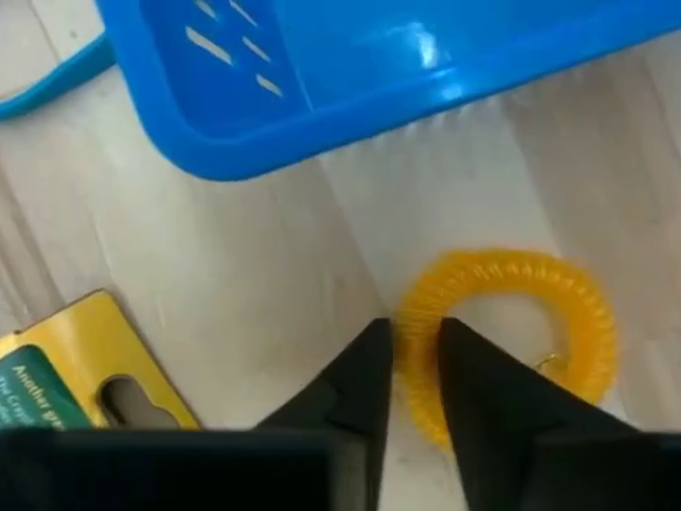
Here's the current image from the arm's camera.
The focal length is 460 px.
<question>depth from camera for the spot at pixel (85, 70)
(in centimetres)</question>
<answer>Maybe 9.6 cm.</answer>
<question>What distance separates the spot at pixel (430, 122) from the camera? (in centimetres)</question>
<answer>It's 9.9 cm away.</answer>
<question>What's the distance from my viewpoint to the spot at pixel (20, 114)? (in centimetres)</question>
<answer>Approximately 9.8 cm.</answer>
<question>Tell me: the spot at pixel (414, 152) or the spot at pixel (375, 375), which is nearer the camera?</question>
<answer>The spot at pixel (375, 375) sits closer.</answer>
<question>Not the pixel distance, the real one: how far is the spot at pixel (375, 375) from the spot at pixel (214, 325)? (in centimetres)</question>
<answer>~4.5 cm</answer>
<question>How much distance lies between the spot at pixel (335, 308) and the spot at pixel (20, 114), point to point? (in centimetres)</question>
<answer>Estimated: 7.6 cm.</answer>
